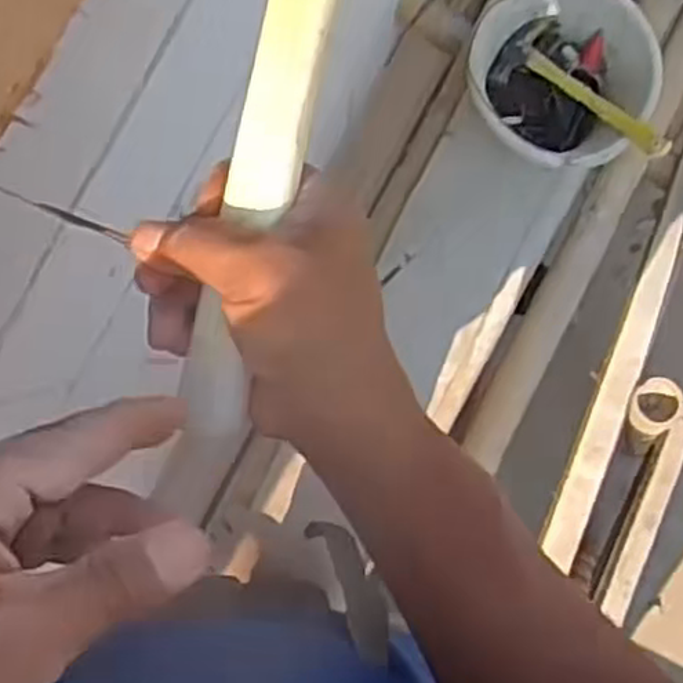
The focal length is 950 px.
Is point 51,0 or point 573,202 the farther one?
point 573,202

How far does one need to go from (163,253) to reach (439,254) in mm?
1038

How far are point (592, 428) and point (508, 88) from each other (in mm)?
533

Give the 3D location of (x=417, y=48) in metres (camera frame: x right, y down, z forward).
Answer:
(0.125, -0.476, 1.533)

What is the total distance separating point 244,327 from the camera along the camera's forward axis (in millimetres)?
342

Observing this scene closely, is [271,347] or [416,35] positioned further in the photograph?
[416,35]

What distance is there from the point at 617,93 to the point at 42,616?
124.1 cm

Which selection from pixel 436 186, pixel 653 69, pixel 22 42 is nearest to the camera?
pixel 22 42

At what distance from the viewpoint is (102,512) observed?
33.8 cm

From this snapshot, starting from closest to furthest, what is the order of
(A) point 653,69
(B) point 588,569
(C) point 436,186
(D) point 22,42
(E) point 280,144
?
(D) point 22,42, (E) point 280,144, (A) point 653,69, (C) point 436,186, (B) point 588,569

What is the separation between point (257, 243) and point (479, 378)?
1100 mm

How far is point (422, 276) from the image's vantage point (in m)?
1.380

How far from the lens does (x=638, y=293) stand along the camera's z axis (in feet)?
4.728

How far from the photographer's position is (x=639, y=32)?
1.261 meters

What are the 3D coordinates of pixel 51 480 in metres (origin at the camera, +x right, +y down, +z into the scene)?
(-0.085, 0.041, 0.287)

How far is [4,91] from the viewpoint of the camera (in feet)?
1.098

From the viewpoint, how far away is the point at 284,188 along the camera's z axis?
363mm

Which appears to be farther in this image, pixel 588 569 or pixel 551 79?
pixel 588 569

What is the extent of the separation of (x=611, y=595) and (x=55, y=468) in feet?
4.329

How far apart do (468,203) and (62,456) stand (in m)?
1.110

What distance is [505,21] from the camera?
1344mm

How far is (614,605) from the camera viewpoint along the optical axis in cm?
144.1

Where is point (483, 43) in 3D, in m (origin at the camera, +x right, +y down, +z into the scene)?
(0.192, -0.400, 1.259)
